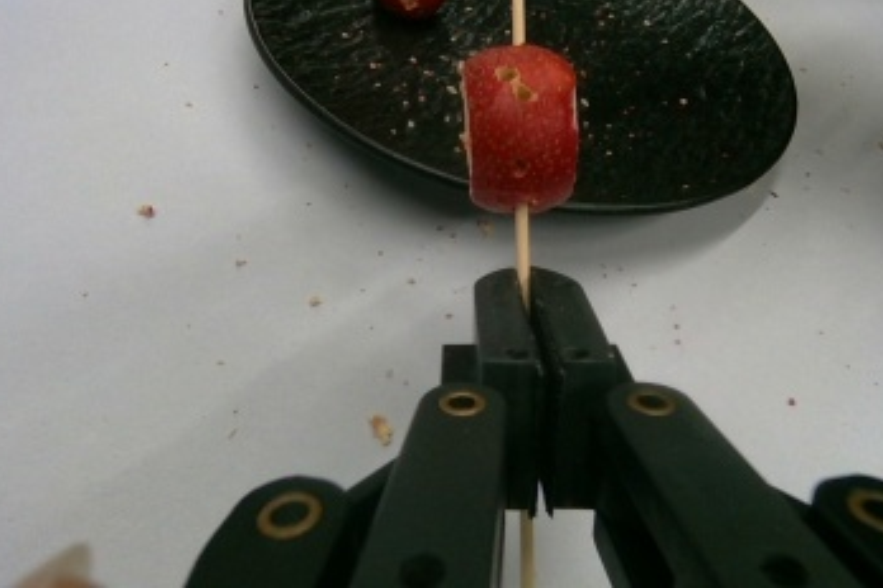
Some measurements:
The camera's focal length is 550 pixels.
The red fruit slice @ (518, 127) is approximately 1.9 centimeters in width.
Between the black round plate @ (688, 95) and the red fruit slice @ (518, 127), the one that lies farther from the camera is the black round plate.
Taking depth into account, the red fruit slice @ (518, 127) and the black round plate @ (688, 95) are 15.3 centimeters apart.
